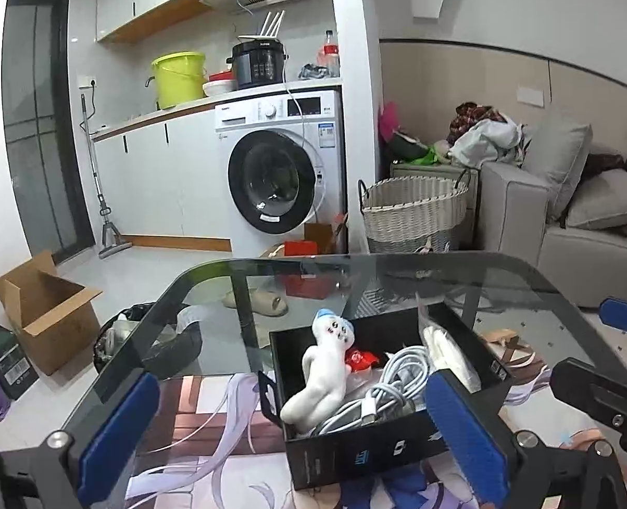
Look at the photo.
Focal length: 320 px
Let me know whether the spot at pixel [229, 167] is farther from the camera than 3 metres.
nope
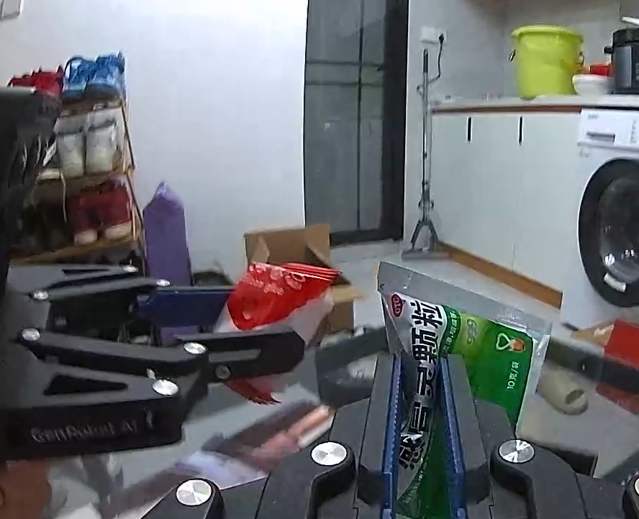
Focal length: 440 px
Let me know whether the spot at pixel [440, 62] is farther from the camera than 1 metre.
yep
